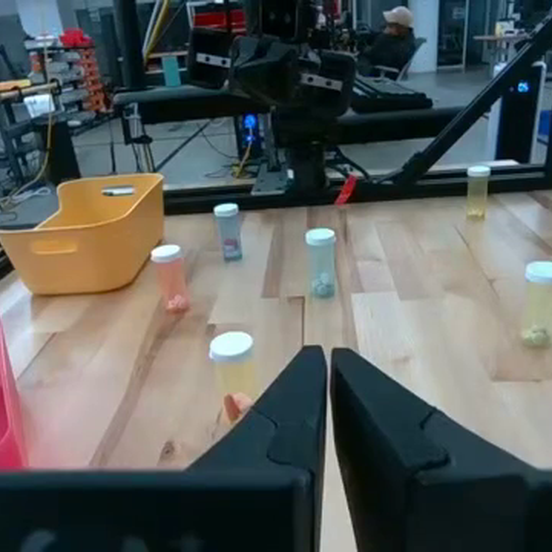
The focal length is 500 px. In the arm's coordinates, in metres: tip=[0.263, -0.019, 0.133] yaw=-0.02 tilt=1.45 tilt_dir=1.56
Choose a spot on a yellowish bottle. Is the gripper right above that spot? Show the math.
Yellowish bottle: at (230, 361)
Where the gripper would land: below the picture
Gap right in the picture ≈ -0.053 m
Gap up in the picture ≈ 0.166 m
Picture right, in the arm's axes = (cos(yaw), sin(yaw)) = (cos(-0.02), sin(-0.02)) = (1.000, -0.020)
Picture up, in the arm's axes = (-sin(yaw), cos(yaw)) = (0.020, 1.000)
Move = gap right × picture right + gap up × picture up = -0.053 × (1.000, -0.020) + 0.166 × (0.020, 1.000) = (-0.050, 0.167) m
New position = tip + move = (0.263, -0.019) + (-0.050, 0.167) = (0.213, 0.148) m
Distance to move = √((-0.050)² + 0.167²) = 0.174 m
Lined up (within 0.02 m)? 0.174 ≥ 0.02, so no
